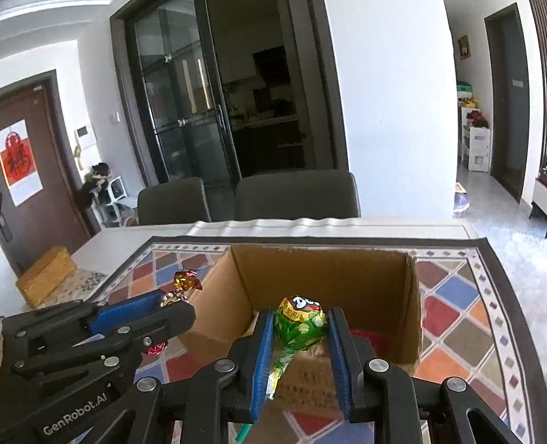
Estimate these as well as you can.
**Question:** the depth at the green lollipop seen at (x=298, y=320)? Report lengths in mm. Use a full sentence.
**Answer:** The distance between the lens and the green lollipop seen at (x=298, y=320) is 101 mm.

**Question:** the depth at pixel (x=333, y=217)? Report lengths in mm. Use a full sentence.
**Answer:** The distance between the lens and pixel (x=333, y=217) is 700 mm.

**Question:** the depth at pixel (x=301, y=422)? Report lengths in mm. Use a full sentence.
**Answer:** The distance between the lens and pixel (x=301, y=422) is 244 mm.

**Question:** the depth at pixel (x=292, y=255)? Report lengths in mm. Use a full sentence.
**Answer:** The distance between the lens and pixel (x=292, y=255) is 313 mm.

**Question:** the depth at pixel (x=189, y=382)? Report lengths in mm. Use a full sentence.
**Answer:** The distance between the lens and pixel (x=189, y=382) is 69 mm.

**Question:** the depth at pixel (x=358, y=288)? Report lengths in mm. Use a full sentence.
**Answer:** The distance between the lens and pixel (x=358, y=288) is 299 mm.

